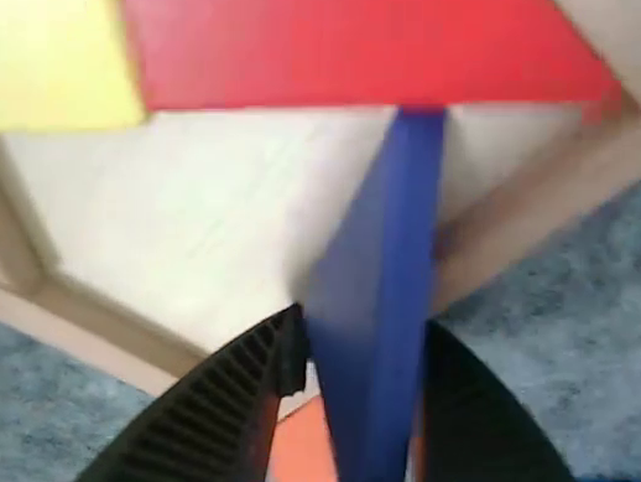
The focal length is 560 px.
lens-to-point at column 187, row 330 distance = 0.132m
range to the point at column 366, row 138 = 0.095m
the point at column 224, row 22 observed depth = 0.080m
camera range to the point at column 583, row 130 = 0.090m
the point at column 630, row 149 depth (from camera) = 0.085m
